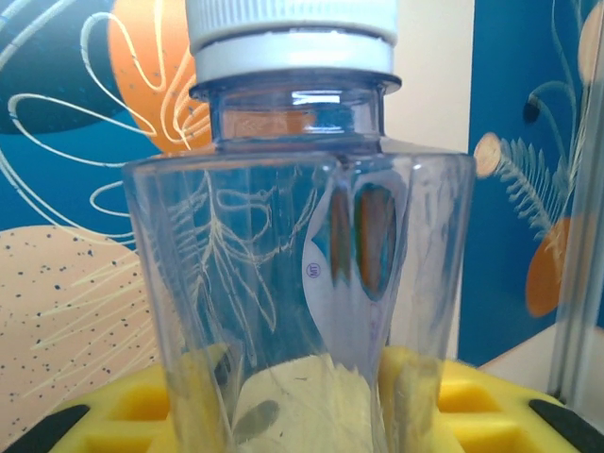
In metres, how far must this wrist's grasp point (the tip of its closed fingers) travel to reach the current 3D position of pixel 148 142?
0.225

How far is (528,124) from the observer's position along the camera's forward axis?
466 mm

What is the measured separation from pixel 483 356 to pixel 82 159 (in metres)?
0.554

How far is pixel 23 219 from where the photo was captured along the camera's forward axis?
0.239m

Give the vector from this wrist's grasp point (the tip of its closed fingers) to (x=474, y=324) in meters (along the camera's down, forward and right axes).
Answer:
(0.100, 0.412, 0.233)

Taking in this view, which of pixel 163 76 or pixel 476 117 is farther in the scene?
pixel 476 117

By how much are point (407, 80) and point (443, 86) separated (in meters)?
0.050

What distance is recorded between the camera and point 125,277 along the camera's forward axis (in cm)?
27.7

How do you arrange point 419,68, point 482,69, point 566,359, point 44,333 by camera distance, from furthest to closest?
point 566,359 → point 482,69 → point 419,68 → point 44,333

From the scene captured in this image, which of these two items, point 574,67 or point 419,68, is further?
point 574,67

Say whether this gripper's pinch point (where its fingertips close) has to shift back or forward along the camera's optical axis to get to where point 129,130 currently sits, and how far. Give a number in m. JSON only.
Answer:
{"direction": "forward", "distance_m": 0.164}

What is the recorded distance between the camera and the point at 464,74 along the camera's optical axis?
39.5cm

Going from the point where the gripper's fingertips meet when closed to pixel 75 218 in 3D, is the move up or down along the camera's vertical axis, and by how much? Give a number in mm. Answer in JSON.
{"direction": "up", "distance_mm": 40}

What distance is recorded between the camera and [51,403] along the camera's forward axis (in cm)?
27.1

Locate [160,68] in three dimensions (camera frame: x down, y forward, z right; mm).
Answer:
(-110, 258, -99)

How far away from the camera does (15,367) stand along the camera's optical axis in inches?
10.03

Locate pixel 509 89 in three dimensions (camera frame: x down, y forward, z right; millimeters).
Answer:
(-161, 434, 244)

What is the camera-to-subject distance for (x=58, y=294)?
257mm

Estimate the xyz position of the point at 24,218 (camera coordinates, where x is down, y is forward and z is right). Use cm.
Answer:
(-0.5, 23.9, -18.1)

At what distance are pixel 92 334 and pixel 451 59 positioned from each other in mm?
415

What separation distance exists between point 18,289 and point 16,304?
1.1cm

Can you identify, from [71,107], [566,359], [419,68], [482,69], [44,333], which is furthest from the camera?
[566,359]

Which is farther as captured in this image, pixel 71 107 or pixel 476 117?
pixel 476 117

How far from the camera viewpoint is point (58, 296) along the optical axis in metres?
0.258

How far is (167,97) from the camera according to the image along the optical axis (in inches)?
10.39

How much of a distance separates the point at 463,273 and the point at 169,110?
39.0 cm

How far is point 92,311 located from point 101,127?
5.22 inches
